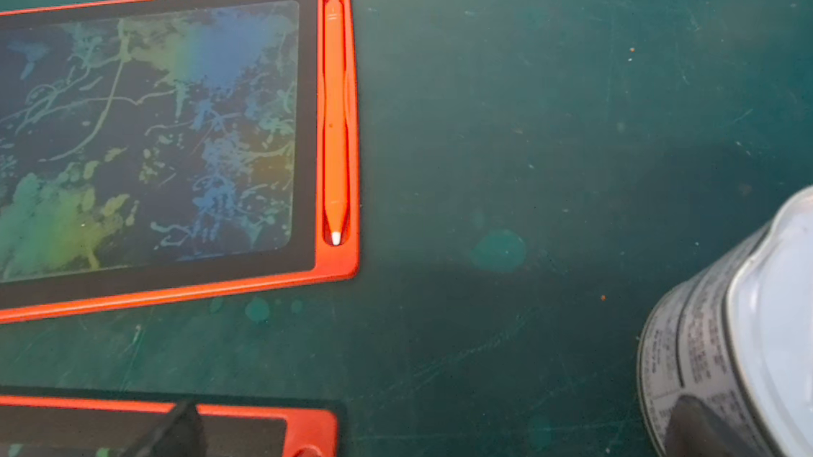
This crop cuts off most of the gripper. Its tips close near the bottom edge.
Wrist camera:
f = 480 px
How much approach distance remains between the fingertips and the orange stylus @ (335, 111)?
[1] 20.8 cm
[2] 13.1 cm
2

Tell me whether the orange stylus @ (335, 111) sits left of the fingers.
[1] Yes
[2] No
1

